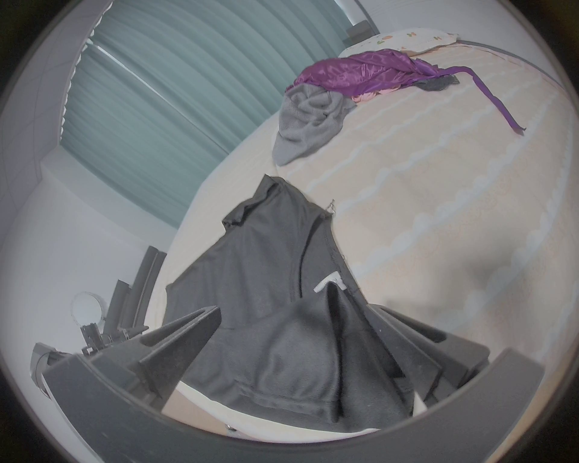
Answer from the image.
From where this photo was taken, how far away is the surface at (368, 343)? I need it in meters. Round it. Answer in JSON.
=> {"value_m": 0.10}
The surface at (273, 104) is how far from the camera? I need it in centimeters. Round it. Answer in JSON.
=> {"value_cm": 116}
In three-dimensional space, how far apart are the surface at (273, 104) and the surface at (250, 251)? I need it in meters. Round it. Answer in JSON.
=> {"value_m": 1.48}
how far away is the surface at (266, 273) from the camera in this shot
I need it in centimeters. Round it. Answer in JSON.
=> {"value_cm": 21}
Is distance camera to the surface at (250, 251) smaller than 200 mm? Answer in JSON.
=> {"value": false}
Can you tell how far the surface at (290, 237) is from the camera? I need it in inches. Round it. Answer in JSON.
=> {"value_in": 8}
